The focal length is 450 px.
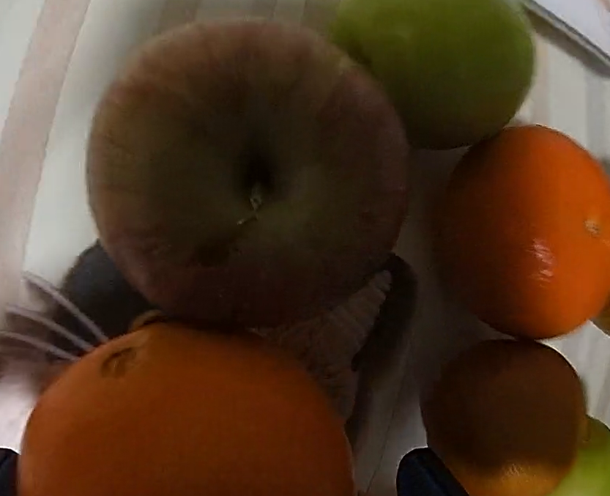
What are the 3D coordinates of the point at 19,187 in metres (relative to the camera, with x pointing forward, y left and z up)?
(0.096, 0.070, 0.018)

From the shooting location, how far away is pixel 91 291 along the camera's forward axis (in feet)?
0.331

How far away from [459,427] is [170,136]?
9.4cm

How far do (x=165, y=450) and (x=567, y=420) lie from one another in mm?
98

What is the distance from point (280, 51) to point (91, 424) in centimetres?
7.2

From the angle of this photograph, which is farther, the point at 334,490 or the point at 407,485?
the point at 407,485

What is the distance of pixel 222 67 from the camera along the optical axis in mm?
74

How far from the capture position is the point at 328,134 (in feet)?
0.257

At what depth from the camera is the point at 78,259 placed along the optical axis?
101 mm

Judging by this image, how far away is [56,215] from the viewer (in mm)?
99

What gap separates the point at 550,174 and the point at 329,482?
0.268 feet

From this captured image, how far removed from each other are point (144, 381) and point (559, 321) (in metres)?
0.094

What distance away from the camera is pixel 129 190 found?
7.2cm

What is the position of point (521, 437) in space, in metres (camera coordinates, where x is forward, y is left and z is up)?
(0.095, -0.056, -0.043)

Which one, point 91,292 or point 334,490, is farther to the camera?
point 91,292

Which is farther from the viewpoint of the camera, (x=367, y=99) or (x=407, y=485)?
(x=407, y=485)

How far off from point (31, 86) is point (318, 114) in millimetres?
77

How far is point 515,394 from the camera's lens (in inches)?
3.90

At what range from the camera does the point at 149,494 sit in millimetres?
58

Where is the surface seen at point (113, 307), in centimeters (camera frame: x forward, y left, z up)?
(10.2, 4.7, -1.4)

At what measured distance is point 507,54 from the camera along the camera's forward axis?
0.084 metres
